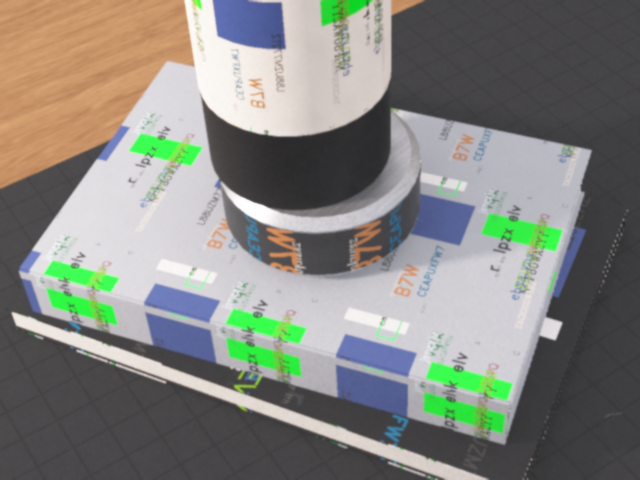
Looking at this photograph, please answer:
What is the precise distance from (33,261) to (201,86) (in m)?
0.12

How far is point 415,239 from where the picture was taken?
1.665 feet

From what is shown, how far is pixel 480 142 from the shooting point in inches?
21.51

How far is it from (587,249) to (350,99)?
0.512ft

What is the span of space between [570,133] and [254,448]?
24.1 centimetres

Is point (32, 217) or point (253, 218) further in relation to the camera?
point (32, 217)

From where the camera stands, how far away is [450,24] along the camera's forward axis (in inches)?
26.58

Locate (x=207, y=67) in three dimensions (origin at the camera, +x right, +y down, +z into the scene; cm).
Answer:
(-4.2, -6.4, 44.0)

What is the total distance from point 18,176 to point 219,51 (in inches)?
49.60

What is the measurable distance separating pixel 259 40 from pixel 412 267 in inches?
5.15

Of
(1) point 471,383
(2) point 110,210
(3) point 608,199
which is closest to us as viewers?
(1) point 471,383

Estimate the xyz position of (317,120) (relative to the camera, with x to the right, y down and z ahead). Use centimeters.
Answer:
(-0.1, -4.4, 44.0)

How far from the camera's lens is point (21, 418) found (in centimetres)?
50.5

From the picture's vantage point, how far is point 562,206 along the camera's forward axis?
0.52 m

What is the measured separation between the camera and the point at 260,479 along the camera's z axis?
48.0 centimetres

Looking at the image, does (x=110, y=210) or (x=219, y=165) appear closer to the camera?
(x=219, y=165)

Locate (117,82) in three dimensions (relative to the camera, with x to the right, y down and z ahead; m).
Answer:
(-0.298, -0.232, 1.755)

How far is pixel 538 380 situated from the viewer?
19.25 inches

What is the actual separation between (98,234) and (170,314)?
56mm

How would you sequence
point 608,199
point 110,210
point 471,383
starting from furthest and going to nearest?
point 608,199
point 110,210
point 471,383

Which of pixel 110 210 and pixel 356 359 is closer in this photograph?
pixel 356 359

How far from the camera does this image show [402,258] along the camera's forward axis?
1.642ft

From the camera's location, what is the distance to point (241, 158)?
46.2 centimetres
